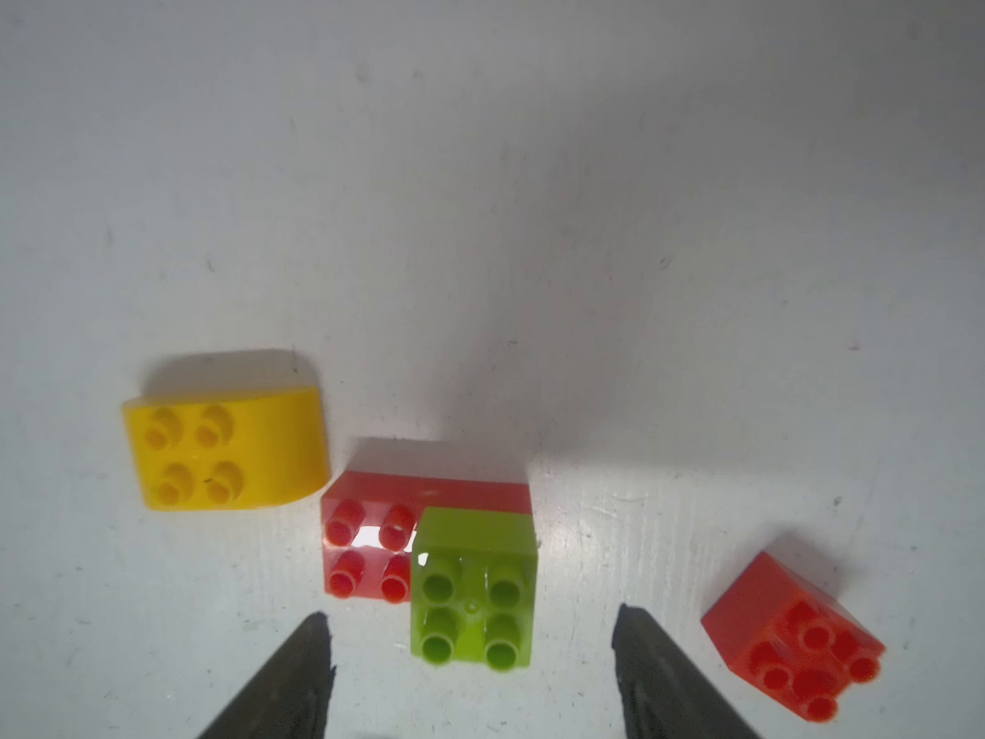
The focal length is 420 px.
The distance from the fingertips to the small red brick at (791, 649) is one hundred eight millimetres.
From the end effector fingertips to the rounded yellow brick at (224, 448) it is eighty-three millimetres.
Relative to the gripper, the long red brick at (370, 545) is on the left.
The axial distance from the jaws to the lime green brick at (473, 588) is thirteen millimetres.
Only counting the approach direction, the long red brick at (370, 545) is forward of the fingertip plane by thirty-two millimetres.
